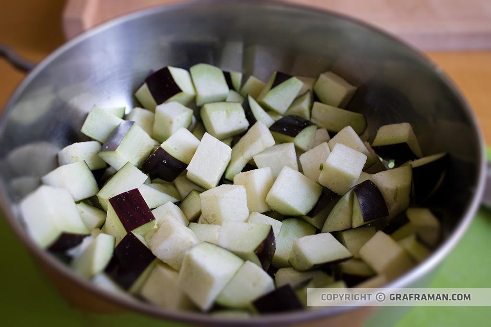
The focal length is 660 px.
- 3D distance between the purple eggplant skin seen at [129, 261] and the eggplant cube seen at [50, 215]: 4 cm.
